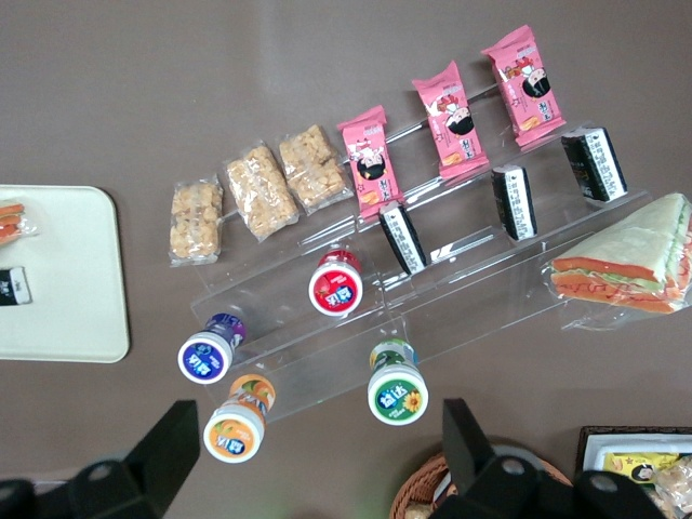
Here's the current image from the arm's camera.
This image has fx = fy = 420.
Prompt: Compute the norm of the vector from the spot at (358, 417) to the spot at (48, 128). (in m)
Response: 0.607

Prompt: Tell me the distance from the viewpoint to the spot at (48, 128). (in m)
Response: 0.564

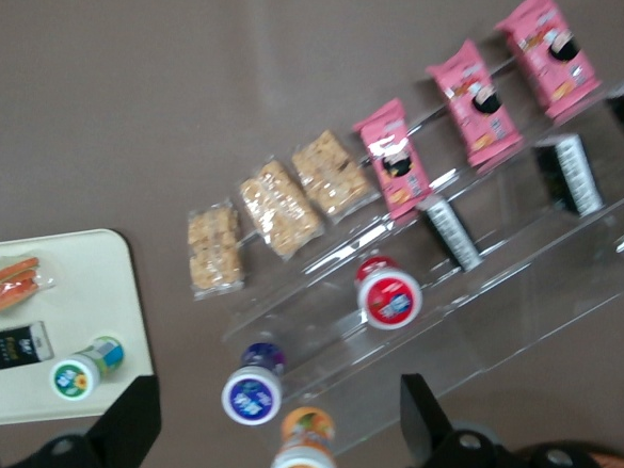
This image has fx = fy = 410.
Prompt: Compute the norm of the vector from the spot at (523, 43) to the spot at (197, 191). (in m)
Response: 0.416

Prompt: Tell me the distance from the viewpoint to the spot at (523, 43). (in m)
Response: 0.438

